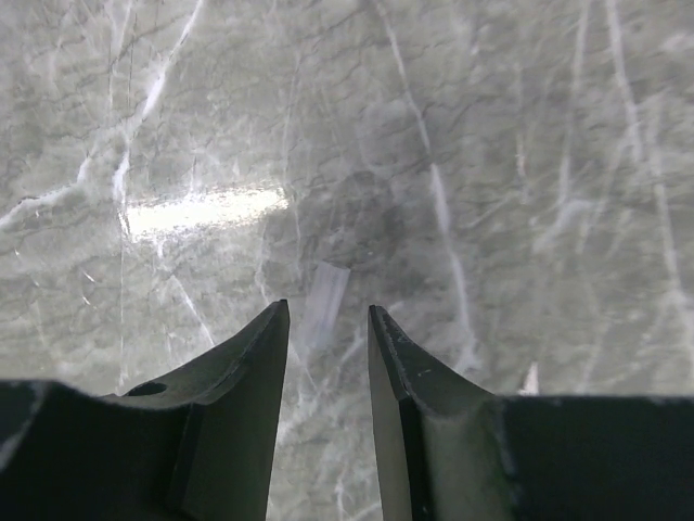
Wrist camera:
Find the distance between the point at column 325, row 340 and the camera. 8 in
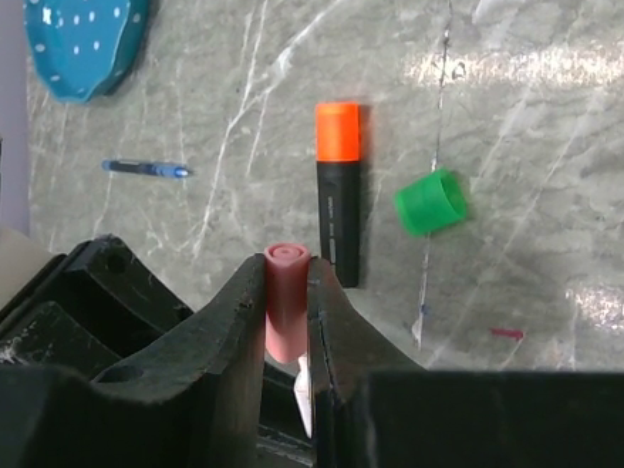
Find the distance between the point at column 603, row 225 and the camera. 9 in
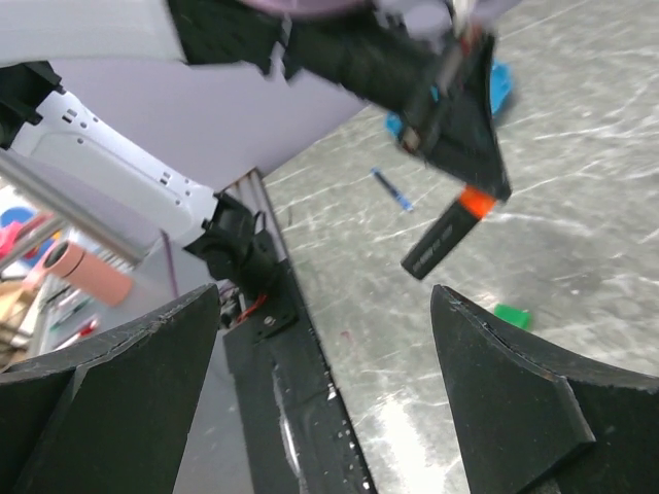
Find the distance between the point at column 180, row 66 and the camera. 26 in
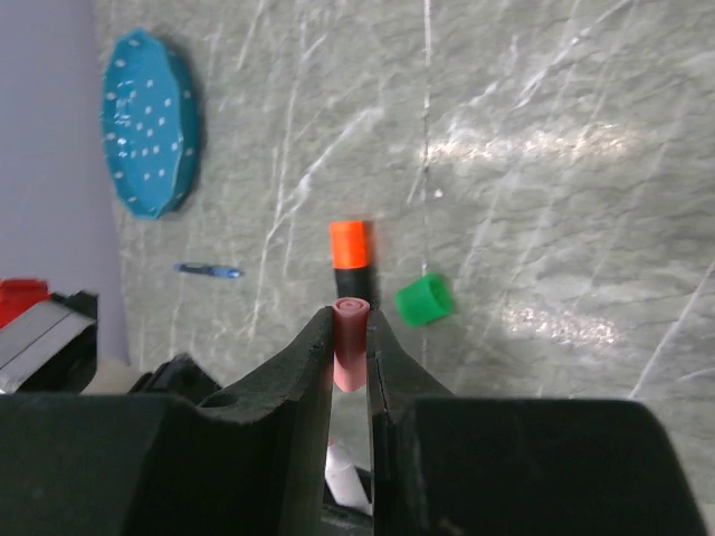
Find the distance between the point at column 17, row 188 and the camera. 21 in
